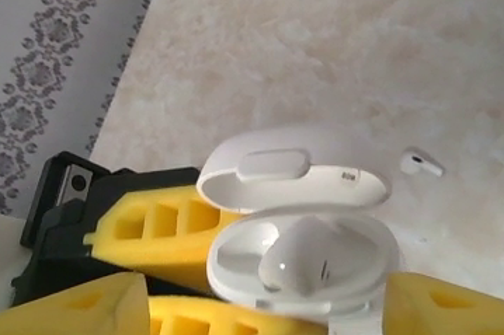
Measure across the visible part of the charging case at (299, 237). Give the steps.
True span: about 4.3 cm
Edge pixels: (287, 128), (309, 319)
Span in the image = sqrt((309 - 287)^2 + (319 - 128)^2) = 192 px
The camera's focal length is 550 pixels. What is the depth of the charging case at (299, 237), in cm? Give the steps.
Depth = focal length * true span / span in the image = 550 * 4.3 / 192 = 12.3 cm
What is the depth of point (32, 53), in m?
0.685
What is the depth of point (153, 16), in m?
0.704
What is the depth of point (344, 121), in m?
0.466
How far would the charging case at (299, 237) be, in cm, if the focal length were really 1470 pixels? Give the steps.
Depth = focal length * true span / span in the image = 1470 * 4.3 / 192 = 32.9 cm
